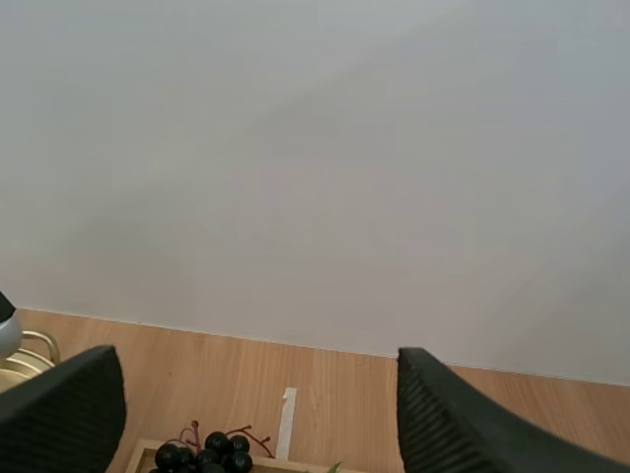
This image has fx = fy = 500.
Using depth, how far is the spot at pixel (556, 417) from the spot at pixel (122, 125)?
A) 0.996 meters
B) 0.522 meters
B)
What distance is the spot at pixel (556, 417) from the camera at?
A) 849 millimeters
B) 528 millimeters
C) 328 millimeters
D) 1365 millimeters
B)
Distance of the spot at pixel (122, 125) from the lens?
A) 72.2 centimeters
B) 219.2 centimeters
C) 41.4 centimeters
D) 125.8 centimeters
C)
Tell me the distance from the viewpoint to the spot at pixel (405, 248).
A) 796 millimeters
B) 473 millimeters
B)
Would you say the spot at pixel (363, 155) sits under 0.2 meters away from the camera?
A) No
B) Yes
A)
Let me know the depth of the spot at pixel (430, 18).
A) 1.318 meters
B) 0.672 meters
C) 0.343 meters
C)
